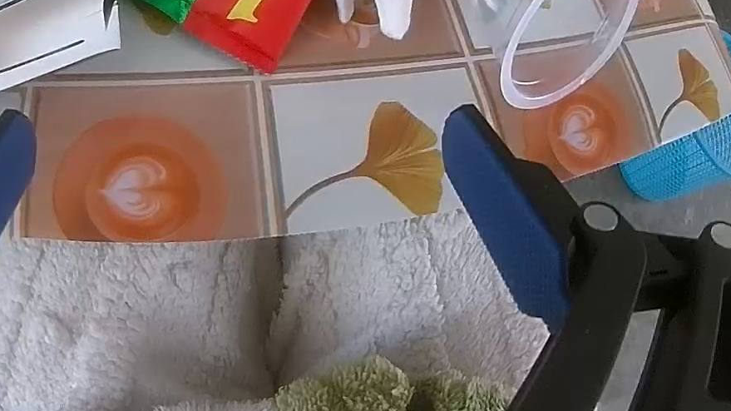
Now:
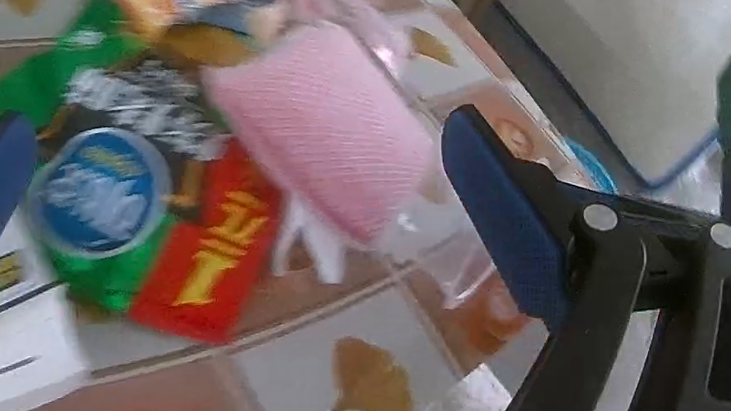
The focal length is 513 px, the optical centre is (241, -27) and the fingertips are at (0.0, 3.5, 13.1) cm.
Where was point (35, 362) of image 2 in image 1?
[80, 44]
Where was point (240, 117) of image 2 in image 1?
out of view
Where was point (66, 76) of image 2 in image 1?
out of view
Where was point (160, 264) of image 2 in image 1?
out of view
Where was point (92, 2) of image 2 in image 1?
out of view
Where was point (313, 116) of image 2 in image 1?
out of view
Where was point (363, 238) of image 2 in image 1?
out of view
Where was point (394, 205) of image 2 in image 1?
out of view
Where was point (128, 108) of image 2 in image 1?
out of view
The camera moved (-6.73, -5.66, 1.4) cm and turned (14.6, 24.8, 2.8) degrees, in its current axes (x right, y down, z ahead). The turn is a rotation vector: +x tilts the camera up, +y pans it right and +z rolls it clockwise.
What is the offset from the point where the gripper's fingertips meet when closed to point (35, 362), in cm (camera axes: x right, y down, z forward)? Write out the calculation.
Match in image 1: (80, 44)
Lens distortion: too large to triangulate
Depth by eye ≈ 12.3 cm
Right of the camera ≈ -6.8 cm
Down from the camera ≈ 12.9 cm
From the fingertips = (right, down, depth) - fingertips = (-6.8, 12.9, 12.3) - (0.0, 3.5, 13.1) = (-6.8, 9.4, -0.8) cm
Would the fingertips close on that exact spot? no
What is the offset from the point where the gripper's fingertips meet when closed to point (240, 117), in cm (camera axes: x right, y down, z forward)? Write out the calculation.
Match in image 1: out of view, so can't triangulate
Depth by eye ≈ 17.3 cm
Right of the camera = (x - centre x) * depth / focal length = (240 - 241) * 17.3 / 513 = 0.0 cm
Down from the camera = (y - centre y) * depth / focal length = (117 - (-27)) * 17.3 / 513 = 4.9 cm
From the fingertips = (right, down, depth) - fingertips = (0.0, 4.9, 17.3) - (0.0, 3.5, 13.1) = (0.0, 1.4, 4.2) cm
Would the fingertips close on that exact spot? no
